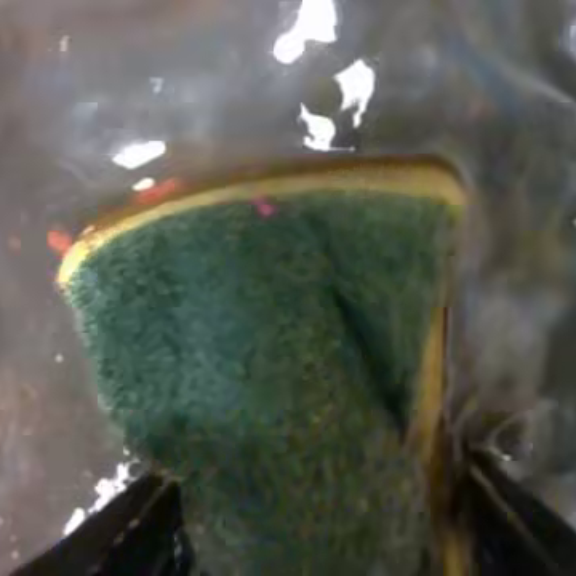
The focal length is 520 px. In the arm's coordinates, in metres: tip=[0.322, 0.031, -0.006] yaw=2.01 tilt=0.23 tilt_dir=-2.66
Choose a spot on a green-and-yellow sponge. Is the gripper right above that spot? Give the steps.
Green-and-yellow sponge: at (279, 352)
Going straight down, the gripper lands at: (322, 476)
Offset right in the picture: about -0.006 m
Offset up in the picture: about 0.027 m
Picture right, in the arm's axes = (cos(yaw), sin(yaw)) = (cos(2.01), sin(2.01)) = (-0.425, 0.905)
Picture up, in the arm's axes = (-sin(yaw), cos(yaw)) = (-0.905, -0.425)
Move = offset right * picture right + offset up * picture up = -0.006 * (-0.425, 0.905) + 0.027 * (-0.905, -0.425) = (-0.022, -0.017) m
Target = tip + move = (0.322, 0.031) + (-0.022, -0.017) = (0.300, 0.014) m
Length of the move = sqrt((-0.022)^2 + (-0.017)^2) = 0.028 m
Lined up (within 0.02 m)? 0.028 >= 0.02, so no
